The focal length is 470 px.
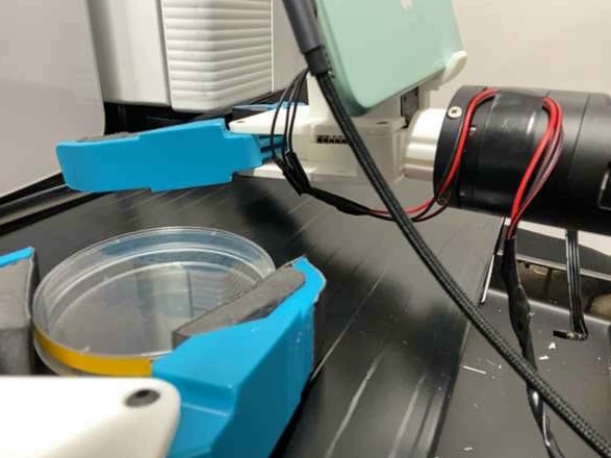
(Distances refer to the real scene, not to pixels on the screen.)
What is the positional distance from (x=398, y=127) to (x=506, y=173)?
0.051 m

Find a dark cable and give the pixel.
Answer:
(413,237)

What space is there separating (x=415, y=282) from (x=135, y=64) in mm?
274

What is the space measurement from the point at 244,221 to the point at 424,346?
0.142 meters

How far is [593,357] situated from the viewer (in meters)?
0.398

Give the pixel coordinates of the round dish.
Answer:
(144, 283)

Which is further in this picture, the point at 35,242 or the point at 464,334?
the point at 35,242

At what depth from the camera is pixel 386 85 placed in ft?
0.532

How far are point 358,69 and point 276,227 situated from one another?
0.145 metres

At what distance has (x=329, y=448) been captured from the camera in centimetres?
14.0

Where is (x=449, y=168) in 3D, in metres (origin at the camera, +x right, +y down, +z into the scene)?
(0.057, -0.024, 0.187)

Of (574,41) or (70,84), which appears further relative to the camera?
(574,41)

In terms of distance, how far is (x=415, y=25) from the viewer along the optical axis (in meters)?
0.191

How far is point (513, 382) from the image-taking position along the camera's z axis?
0.354 metres

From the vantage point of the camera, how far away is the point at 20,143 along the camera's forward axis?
0.297 meters

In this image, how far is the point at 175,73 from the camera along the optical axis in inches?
14.11

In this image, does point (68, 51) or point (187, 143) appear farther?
point (68, 51)

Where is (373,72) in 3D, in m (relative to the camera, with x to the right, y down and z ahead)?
(0.022, -0.052, 0.155)

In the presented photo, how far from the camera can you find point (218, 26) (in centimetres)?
35.4
